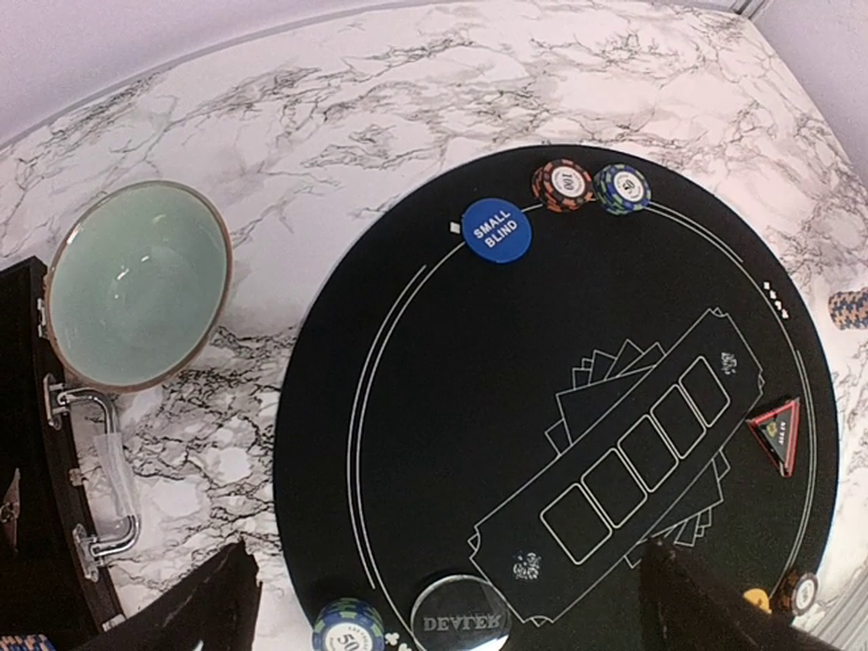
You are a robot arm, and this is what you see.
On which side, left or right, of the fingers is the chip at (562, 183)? Right
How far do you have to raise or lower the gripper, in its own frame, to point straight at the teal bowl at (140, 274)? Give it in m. 0.022 m up
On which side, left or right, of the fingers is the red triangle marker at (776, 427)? Right
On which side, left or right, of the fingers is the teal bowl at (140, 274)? Left
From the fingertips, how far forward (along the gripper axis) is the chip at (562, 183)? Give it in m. 0.267 m
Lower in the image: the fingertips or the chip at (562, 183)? The fingertips
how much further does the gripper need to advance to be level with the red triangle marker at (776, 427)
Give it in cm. 18.1 cm
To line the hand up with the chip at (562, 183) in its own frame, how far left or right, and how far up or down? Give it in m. 0.085 m to the right, then 0.056 m up
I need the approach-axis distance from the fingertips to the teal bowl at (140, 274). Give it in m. 0.165 m
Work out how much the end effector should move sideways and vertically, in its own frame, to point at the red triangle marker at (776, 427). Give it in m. 0.272 m to the right, then 0.108 m down
